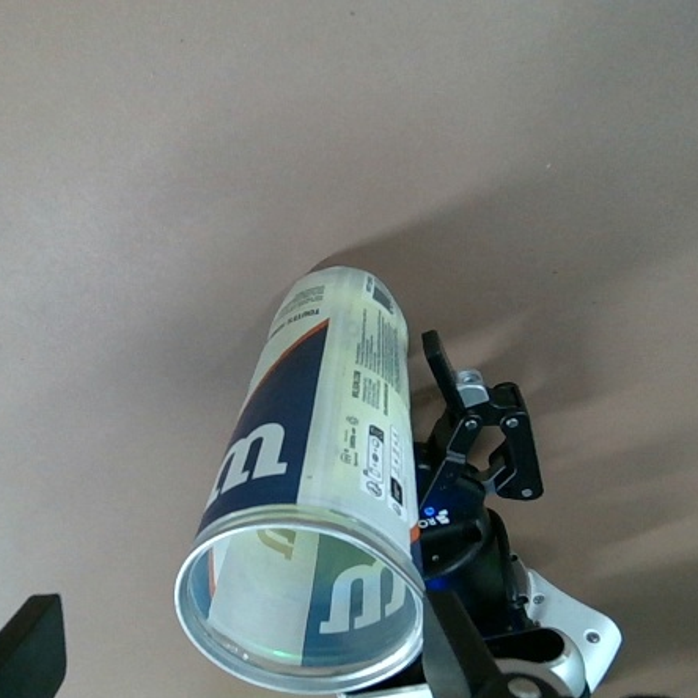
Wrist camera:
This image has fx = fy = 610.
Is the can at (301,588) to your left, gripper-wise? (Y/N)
N.
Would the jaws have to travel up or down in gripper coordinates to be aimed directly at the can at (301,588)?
down
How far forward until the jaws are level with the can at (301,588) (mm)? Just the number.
63
